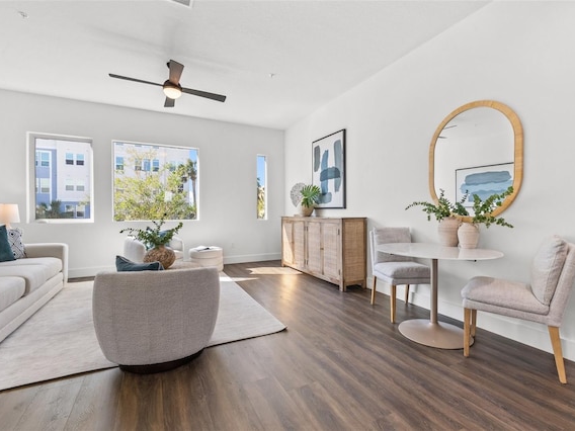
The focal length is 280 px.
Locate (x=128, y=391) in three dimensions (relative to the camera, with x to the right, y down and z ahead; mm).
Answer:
(-950, 1050, 1696)

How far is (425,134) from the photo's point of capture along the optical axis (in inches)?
121

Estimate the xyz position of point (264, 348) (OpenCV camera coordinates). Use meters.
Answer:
(-0.18, 1.05, 2.20)

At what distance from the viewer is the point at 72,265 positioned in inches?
185

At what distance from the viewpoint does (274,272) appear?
4874 millimetres

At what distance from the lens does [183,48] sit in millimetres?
3184

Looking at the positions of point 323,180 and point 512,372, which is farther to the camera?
point 323,180

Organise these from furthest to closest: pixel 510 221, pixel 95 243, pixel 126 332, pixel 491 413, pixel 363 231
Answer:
pixel 95 243 > pixel 363 231 > pixel 510 221 > pixel 126 332 > pixel 491 413

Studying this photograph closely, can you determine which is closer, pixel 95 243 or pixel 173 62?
pixel 173 62

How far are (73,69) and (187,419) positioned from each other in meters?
4.31

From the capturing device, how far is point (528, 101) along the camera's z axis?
2.20 m

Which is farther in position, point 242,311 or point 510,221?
point 242,311

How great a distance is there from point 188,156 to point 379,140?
3705 mm

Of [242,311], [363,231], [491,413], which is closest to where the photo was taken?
[491,413]

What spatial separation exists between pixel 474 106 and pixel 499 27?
65 cm

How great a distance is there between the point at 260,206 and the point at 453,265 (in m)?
4.18

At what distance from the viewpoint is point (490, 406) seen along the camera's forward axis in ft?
4.89

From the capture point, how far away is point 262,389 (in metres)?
1.69

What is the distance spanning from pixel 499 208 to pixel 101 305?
122 inches

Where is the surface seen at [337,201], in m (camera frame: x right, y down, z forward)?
(0.83, -0.23, 4.55)

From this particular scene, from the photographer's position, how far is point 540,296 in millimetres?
1775

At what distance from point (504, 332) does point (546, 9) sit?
262 cm

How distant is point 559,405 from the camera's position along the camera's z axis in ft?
4.86
